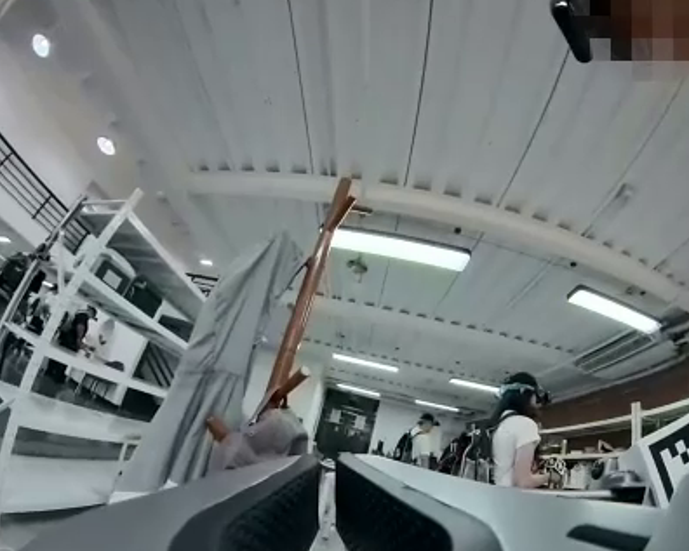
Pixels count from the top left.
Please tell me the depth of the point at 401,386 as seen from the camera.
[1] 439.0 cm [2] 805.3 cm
[1]
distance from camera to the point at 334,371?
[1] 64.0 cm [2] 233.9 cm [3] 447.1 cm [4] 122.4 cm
[3]
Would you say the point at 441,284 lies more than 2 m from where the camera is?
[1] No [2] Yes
[2]
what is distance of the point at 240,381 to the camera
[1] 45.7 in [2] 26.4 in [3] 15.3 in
[3]
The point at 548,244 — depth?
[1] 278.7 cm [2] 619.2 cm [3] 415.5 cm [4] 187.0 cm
[4]
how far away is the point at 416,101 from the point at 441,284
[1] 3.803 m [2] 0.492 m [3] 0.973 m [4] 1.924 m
[4]
